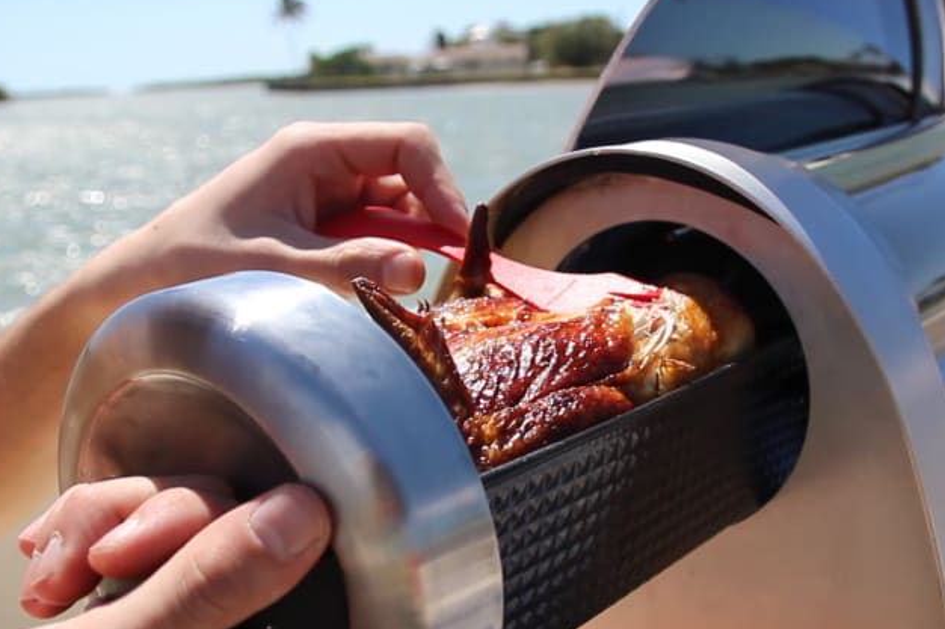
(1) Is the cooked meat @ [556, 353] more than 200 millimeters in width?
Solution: Nope.
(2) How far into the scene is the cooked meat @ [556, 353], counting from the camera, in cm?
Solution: Looks like 63.4 centimeters.
